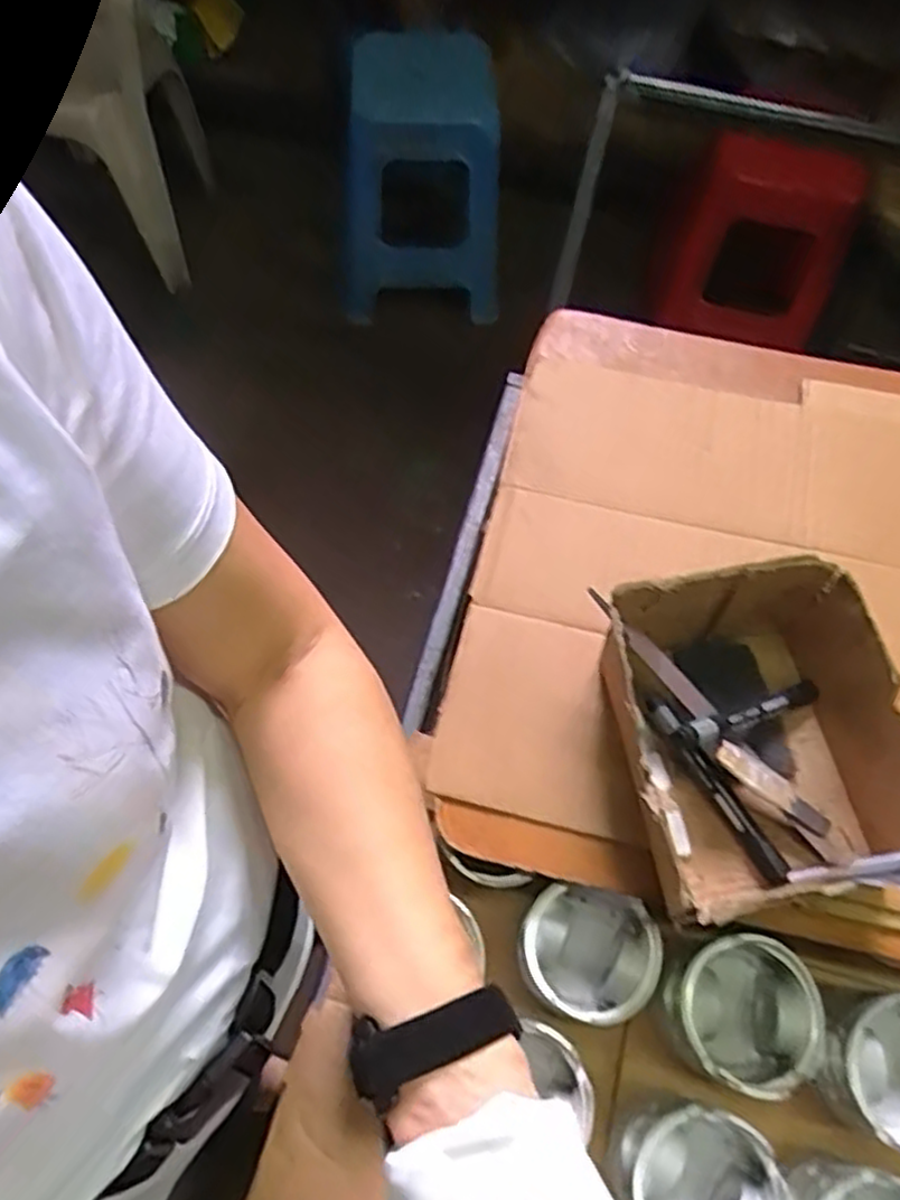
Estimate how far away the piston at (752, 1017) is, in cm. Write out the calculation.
Opposite edges: (752, 933), (752, 1099)
Real size ~ 11.6 cm
Apparent size = 1099 - 933 = 166 px
Focal length ~ 780 px
Depth = focal length * real size / apparent size = 780 * 11.6 / 166 = 54.5 cm
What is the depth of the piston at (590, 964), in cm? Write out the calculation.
Opposite edges: (518, 955), (664, 955)
Real size ~ 10.6 cm
Apparent size = 664 - 518 = 146 px
Depth = focal length * real size / apparent size = 780 * 10.6 / 146 = 56.6 cm
